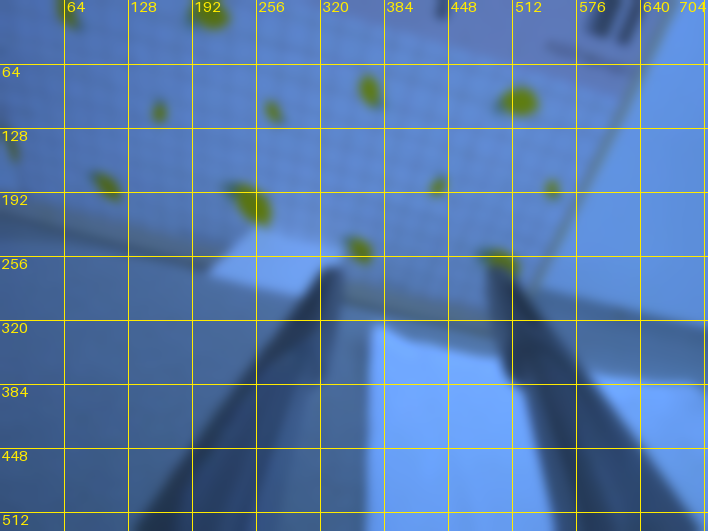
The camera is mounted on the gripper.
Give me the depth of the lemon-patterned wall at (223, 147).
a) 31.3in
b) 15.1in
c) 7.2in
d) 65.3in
a
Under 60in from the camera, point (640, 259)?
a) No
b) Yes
b
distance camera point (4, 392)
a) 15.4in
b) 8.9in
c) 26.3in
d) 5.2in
b
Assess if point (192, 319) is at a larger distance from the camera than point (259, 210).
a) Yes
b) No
b
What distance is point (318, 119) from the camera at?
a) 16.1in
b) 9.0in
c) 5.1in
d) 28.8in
d
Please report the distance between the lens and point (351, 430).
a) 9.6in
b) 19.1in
a
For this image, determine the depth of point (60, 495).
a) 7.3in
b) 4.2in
a
